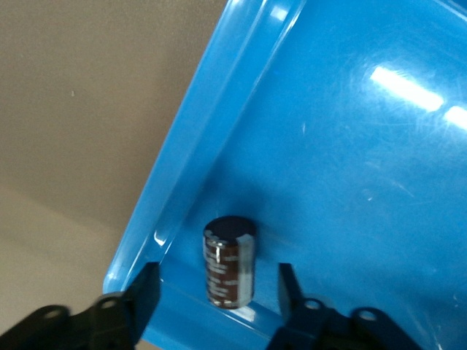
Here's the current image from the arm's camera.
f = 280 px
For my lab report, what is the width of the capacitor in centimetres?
2.6 centimetres.
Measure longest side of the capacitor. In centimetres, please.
5.1 centimetres.
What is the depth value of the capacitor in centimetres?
14.3 centimetres.
